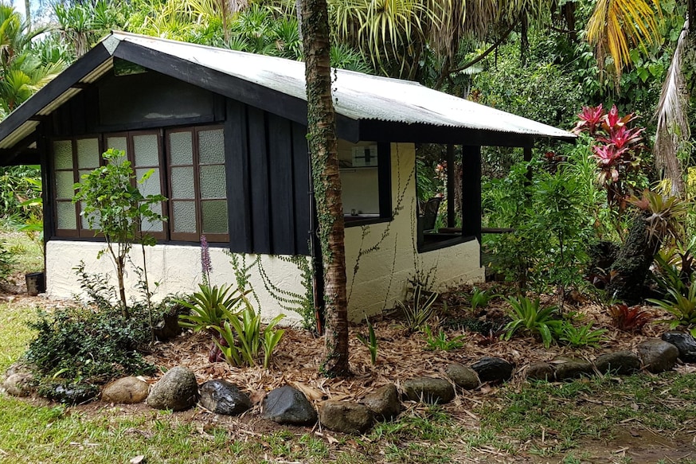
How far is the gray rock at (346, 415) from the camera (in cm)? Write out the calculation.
Endpoints: (318, 415), (374, 419)
True span ≈ 35.2 cm
Span in pixels = √((374 − 318)² + (419 − 415)²) = 56 px
Focal length ≈ 670 px
Distance = focal length × true span ÷ span in pixels = 670 × 35.2 ÷ 56 = 421.1 cm
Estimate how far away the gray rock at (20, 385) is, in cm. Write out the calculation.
Endpoints: (2, 385), (33, 385)
True span ≈ 23.3 cm
Span in pixels = 33 − 2 = 31 px
Distance = focal length × true span ÷ span in pixels = 670 × 23.3 ÷ 31 = 503.6 cm
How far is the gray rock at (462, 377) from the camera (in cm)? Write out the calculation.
Endpoints: (445, 367), (478, 386)
True span ≈ 28.3 cm
Span in pixels = √((478 − 445)² + (386 − 367)²) = 38 px
Distance = focal length × true span ÷ span in pixels = 670 × 28.3 ÷ 38 = 499.0 cm
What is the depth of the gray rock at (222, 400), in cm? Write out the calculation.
Endpoints: (199, 389), (251, 406)
True span ≈ 37.1 cm
Span in pixels = √((251 − 199)² + (406 − 389)²) = 55 px
Distance = focal length × true span ÷ span in pixels = 670 × 37.1 ÷ 55 = 451.9 cm
